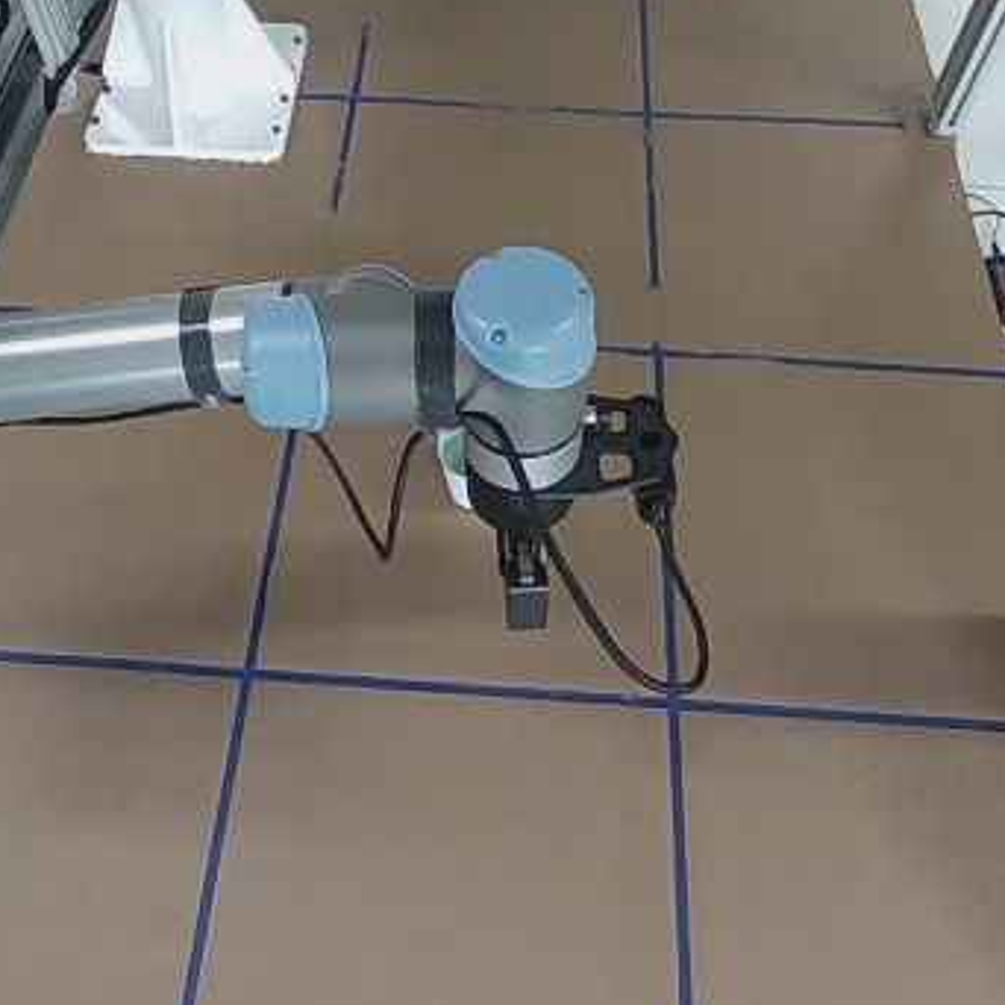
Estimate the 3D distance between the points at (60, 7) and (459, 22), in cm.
54.8
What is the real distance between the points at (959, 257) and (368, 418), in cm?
99.3
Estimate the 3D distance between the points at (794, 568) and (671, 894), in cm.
33.7
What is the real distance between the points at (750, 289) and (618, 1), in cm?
56.1
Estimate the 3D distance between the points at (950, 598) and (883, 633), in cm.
8.2
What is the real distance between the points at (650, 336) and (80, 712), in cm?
71.8
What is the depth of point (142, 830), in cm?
94.1
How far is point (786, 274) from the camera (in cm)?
130.4
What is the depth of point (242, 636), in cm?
104.3
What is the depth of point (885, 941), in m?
0.893
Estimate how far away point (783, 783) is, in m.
0.965
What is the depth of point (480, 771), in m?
0.971
